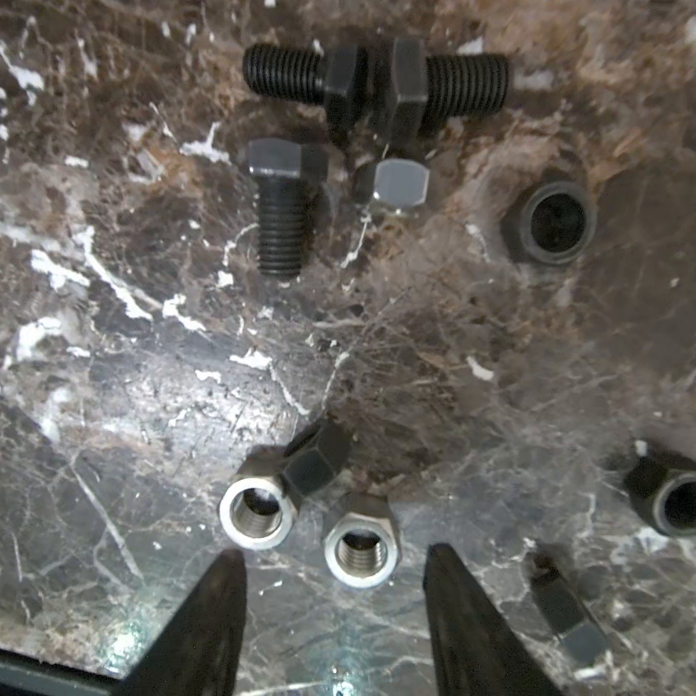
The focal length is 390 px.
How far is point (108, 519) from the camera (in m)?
0.141
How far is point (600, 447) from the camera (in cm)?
12.7
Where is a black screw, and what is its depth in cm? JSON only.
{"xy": [289, 167], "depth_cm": 9.7}
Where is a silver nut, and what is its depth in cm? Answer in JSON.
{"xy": [358, 532], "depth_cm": 13.4}
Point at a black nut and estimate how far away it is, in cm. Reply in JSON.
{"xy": [316, 455], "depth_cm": 11.1}
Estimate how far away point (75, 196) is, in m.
0.123
